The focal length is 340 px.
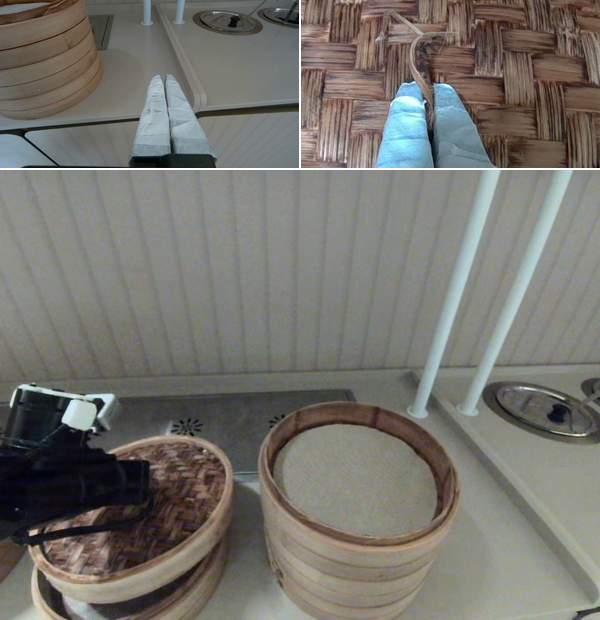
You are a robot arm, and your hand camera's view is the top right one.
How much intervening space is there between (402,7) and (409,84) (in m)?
0.05

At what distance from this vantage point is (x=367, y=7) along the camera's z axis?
0.552 ft

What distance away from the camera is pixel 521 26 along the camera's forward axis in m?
0.17

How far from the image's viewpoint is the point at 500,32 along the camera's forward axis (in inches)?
6.76

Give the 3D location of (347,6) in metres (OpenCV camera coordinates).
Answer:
(-0.051, -0.038, 0.167)

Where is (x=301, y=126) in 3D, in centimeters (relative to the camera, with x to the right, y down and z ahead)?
(-6.6, 1.8, 14.3)

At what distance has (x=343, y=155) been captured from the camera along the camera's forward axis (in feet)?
0.46

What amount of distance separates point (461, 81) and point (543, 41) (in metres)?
0.04

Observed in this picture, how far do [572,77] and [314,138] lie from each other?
0.394 ft

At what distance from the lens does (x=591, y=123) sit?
0.16 metres

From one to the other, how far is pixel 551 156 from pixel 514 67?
0.04 meters

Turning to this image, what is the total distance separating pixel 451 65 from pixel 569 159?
6.6 centimetres

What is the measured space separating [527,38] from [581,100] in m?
0.04

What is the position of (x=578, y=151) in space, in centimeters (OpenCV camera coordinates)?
(5.5, 3.0, 15.9)

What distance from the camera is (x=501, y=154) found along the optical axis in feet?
0.50

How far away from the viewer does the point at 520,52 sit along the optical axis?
0.558 ft

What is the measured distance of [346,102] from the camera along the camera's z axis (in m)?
0.15

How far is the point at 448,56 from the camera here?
16.4 cm
